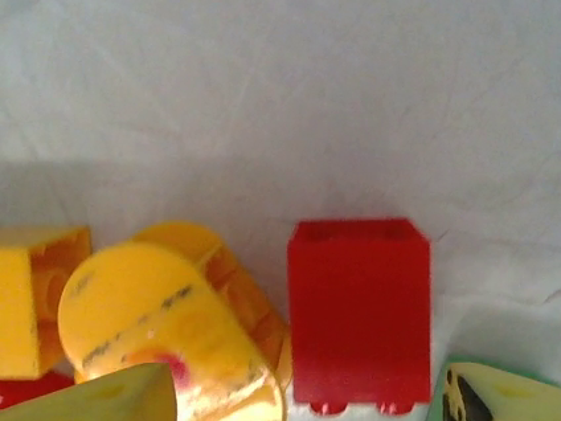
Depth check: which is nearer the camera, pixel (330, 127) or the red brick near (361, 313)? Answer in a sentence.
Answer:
In the depth comparison of pixel (330, 127) and the red brick near (361, 313), the closer one is the red brick near (361, 313).
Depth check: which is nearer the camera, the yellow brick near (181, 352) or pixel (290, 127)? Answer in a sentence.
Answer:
In the depth comparison of the yellow brick near (181, 352) and pixel (290, 127), the closer one is the yellow brick near (181, 352).
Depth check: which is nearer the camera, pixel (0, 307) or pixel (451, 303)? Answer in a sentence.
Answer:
In the depth comparison of pixel (0, 307) and pixel (451, 303), the closer one is pixel (0, 307).
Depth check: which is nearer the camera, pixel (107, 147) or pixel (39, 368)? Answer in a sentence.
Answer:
In the depth comparison of pixel (107, 147) and pixel (39, 368), the closer one is pixel (39, 368).
